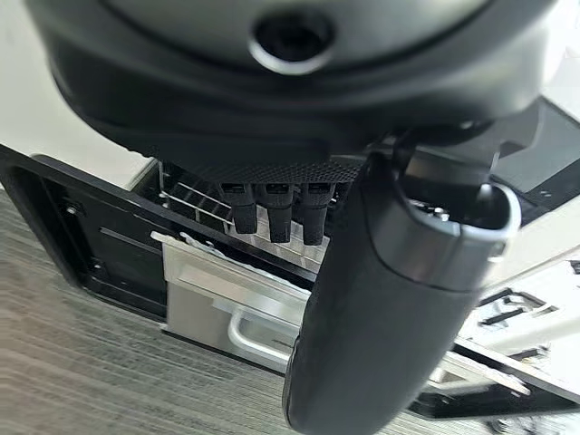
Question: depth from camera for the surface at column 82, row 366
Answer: Around 51.8 centimetres.

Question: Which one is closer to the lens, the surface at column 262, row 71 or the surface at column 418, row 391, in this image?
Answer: The surface at column 262, row 71.

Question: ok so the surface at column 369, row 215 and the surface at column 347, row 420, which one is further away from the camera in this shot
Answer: The surface at column 347, row 420.

